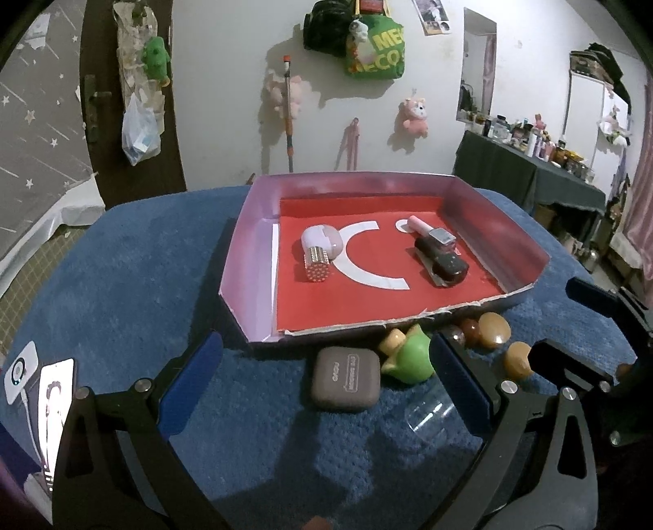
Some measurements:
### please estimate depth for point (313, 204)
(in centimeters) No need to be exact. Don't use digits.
Thirty-five centimetres.

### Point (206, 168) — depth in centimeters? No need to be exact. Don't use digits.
One hundred thirty-seven centimetres.

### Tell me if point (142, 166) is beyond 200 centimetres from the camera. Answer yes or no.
No.

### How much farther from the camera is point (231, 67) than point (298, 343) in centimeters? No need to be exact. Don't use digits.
Eighty-three centimetres.

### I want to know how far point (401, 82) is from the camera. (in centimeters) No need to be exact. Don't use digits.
One hundred fifteen centimetres.

